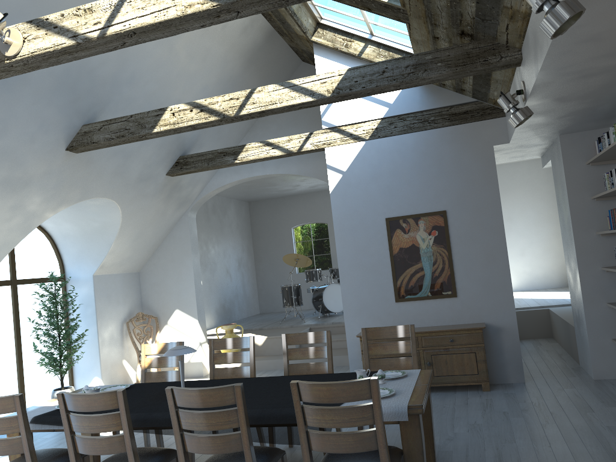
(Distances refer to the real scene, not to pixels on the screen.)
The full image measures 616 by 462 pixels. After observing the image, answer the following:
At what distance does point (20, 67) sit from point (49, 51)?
325 mm

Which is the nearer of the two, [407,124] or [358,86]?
[358,86]

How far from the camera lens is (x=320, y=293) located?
1103cm

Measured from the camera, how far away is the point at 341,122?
22.4 ft

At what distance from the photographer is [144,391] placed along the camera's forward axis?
426 cm

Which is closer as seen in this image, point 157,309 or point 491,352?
point 491,352

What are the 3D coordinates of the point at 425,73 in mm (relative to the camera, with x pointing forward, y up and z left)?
(4610, 1365, -1016)

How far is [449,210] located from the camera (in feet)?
21.1

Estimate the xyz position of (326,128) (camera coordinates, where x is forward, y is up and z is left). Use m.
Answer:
(6.91, 1.33, -0.24)

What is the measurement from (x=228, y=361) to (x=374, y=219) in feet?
8.71

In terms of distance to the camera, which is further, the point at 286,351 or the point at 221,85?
the point at 221,85

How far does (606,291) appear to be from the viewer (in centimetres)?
592

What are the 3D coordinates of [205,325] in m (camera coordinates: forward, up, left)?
(8.95, -1.58, 1.72)

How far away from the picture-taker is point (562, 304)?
29.0 feet

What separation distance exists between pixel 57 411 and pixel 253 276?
9.94 meters

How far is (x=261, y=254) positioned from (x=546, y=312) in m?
7.34

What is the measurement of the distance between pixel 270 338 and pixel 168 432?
5.70 m

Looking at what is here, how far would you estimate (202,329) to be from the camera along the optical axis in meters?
8.83

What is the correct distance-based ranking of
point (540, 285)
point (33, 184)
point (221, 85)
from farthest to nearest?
point (540, 285) > point (221, 85) > point (33, 184)

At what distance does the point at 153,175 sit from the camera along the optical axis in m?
7.32

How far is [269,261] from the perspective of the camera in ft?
45.6

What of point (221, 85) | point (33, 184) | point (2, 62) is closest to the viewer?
point (2, 62)

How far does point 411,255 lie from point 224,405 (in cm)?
406
